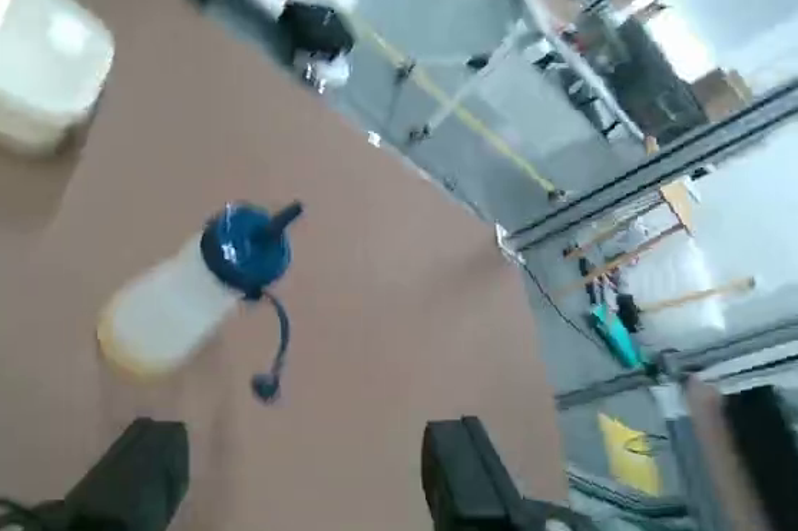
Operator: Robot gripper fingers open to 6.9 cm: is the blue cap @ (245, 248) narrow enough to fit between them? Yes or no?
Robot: yes
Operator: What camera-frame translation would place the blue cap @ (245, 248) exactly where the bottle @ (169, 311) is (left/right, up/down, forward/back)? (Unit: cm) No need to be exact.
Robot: 6 cm to the left / 4 cm down / 4 cm forward
